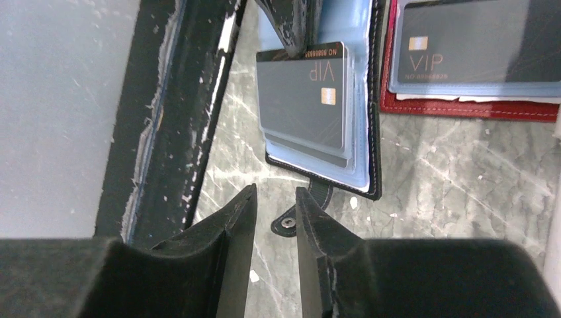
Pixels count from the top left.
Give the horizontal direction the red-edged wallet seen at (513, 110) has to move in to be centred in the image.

left

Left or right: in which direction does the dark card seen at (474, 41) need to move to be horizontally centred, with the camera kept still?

left

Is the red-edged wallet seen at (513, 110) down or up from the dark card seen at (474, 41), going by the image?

down

